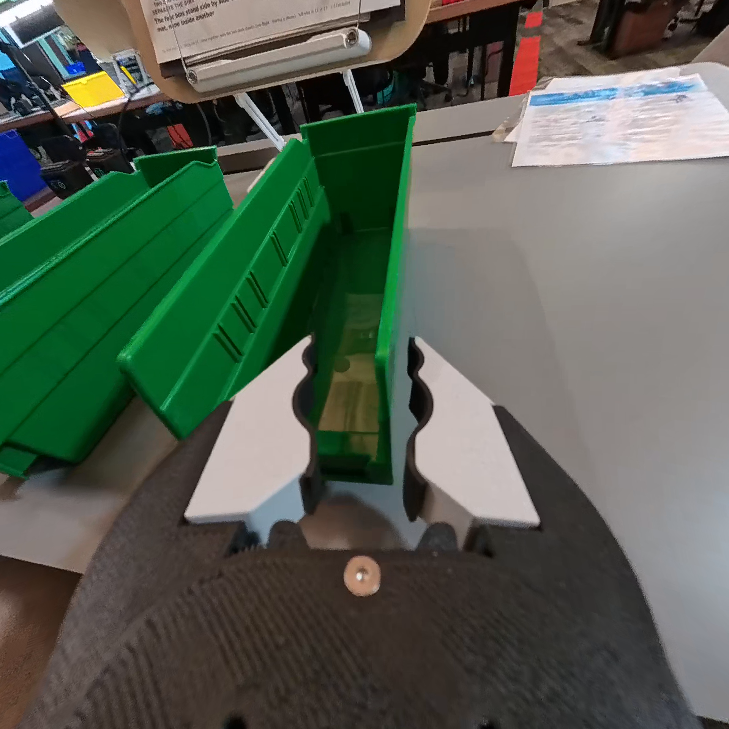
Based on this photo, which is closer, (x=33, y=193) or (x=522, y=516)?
(x=522, y=516)

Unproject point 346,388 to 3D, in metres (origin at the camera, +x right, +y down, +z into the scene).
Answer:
(-0.013, 0.017, 0.211)

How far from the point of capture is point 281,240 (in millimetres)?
219

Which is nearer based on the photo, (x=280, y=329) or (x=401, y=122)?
(x=280, y=329)

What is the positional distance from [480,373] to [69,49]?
3.655m

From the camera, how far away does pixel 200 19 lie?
1.081 feet

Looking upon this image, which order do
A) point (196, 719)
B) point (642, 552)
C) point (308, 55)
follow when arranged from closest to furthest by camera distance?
point (196, 719) < point (642, 552) < point (308, 55)

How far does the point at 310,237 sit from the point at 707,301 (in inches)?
11.47

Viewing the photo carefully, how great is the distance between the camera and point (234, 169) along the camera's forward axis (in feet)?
1.844

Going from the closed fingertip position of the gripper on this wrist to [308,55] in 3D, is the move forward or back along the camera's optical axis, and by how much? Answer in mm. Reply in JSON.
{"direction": "forward", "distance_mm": 166}

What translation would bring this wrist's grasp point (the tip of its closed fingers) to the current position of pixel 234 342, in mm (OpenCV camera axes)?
(-71, 2, 15)

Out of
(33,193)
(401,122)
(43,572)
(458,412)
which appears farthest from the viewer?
(33,193)

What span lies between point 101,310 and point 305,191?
0.180 meters

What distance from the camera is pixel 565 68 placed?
2.988 meters

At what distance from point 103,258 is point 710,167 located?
54.0 centimetres

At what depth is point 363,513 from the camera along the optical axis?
164mm

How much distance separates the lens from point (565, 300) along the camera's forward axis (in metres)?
0.229

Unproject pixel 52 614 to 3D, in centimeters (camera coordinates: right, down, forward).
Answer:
(-16.6, 13.3, 16.3)

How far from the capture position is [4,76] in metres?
2.899

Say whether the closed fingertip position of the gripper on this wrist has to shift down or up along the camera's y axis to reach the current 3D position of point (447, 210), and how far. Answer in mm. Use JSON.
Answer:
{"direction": "up", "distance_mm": 158}

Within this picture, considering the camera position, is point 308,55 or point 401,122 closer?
point 401,122

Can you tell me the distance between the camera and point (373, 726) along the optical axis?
0.037 metres

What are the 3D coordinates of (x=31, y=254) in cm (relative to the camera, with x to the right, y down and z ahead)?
(-26.2, -8.7, 24.1)

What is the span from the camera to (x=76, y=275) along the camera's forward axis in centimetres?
19.6

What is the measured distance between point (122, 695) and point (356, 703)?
1.16 inches

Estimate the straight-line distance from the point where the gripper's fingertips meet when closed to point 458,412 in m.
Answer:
0.075

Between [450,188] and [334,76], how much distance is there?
6.209ft
